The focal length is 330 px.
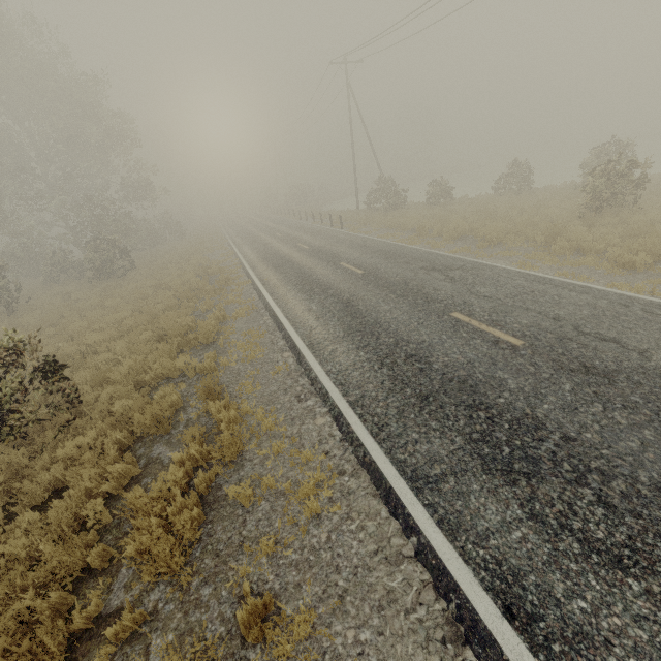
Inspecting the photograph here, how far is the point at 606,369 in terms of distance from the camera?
17.4 ft

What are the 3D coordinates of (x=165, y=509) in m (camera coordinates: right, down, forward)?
(-2.24, 2.44, 4.50)

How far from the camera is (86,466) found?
5410 millimetres

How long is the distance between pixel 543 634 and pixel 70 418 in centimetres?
850

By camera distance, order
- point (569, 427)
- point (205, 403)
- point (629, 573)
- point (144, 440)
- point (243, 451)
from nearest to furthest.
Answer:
point (629, 573), point (569, 427), point (243, 451), point (144, 440), point (205, 403)

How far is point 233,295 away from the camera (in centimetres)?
1403

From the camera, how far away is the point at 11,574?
403cm

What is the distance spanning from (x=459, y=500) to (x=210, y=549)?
122 inches

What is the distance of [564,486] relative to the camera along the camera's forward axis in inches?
147

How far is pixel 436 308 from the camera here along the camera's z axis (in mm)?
8539

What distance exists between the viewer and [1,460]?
5.84 m

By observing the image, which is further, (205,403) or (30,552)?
(205,403)

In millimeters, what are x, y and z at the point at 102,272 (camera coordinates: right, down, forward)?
(-16010, -4102, 23234)

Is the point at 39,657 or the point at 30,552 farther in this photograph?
the point at 30,552

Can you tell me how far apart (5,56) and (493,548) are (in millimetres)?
34681

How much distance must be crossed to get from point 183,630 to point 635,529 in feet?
15.2

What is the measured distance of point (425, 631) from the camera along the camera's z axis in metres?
3.01

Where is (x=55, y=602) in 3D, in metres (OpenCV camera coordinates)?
(-3.18, 3.15, 3.82)

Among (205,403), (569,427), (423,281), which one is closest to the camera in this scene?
(569,427)

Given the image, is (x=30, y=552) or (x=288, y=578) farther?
(x=30, y=552)

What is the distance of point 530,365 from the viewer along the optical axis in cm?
575
